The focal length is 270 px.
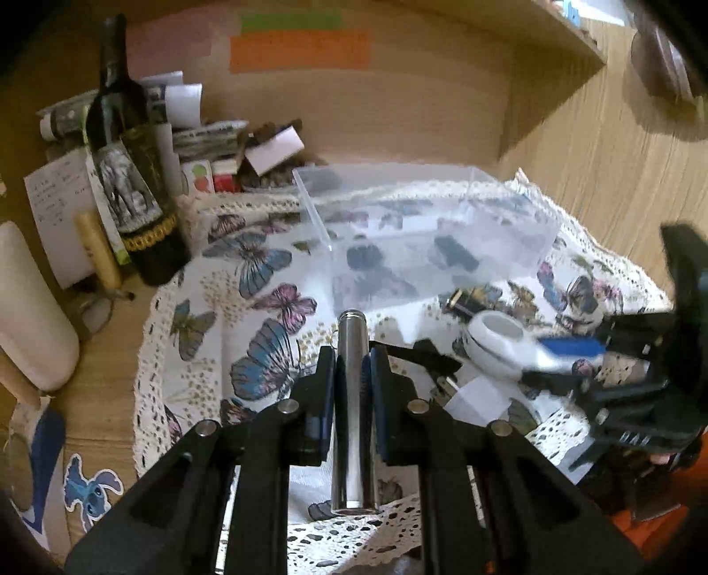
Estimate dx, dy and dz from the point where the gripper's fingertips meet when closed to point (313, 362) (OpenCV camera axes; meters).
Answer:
(-0.028, 0.018, 0.054)

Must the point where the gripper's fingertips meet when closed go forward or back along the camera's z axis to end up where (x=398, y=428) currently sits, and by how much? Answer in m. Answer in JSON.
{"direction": "back", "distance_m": 0.062}

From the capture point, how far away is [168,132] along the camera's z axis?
193 millimetres

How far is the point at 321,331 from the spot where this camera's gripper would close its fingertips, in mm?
77

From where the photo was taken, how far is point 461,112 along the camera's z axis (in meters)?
0.41

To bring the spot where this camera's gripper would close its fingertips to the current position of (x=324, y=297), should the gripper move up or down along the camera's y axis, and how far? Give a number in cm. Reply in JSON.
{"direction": "up", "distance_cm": 2.6}

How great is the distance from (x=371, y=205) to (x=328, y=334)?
0.755 ft

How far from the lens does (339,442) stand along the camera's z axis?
0.281 ft

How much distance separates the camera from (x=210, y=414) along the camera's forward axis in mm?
140

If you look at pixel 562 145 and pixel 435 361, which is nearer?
pixel 435 361

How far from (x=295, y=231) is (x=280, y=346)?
16.2 cm

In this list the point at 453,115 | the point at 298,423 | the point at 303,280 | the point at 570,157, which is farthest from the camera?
the point at 453,115

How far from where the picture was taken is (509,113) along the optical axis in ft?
1.36

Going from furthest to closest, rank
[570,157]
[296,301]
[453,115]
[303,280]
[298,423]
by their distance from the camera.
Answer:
[453,115] > [570,157] > [303,280] > [296,301] > [298,423]

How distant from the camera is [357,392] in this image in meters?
0.10

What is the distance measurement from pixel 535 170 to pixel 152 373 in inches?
24.86

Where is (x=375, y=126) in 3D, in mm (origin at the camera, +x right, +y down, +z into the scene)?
(36, -262, 391)

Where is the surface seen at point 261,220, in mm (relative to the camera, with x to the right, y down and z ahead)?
(-112, -79, 309)

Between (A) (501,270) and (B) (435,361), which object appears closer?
(B) (435,361)

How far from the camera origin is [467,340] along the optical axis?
0.19m

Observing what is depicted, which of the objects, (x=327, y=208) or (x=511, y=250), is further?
(x=327, y=208)

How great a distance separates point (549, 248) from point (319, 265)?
0.26m

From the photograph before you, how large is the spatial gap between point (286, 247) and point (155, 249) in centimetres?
14.0

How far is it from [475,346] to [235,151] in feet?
1.01

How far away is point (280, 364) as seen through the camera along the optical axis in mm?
179

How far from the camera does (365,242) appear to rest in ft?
0.56

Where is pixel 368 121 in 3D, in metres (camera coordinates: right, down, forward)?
(0.024, -0.267, 0.382)
